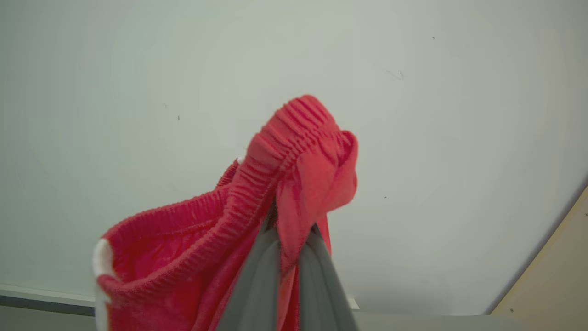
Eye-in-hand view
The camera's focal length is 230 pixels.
What is the depth value of pixel (276, 81) in mm? Number only.
445
Camera distance of pixel (143, 17) in mm? Number only.
378
Need the farther of pixel (129, 21) and pixel (421, 126) from the camera.
pixel (421, 126)
Say the depth of pixel (148, 71). (Unit: mm) Number only.
409
